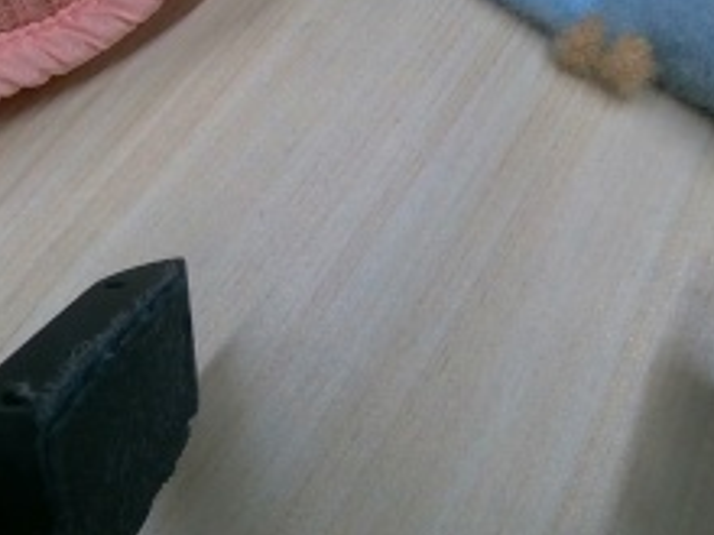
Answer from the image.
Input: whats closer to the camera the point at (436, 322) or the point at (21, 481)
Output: the point at (21, 481)
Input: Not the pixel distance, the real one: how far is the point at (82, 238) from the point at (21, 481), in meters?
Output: 0.063 m
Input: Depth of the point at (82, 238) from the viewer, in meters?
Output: 0.119 m
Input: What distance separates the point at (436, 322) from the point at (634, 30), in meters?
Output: 0.066 m
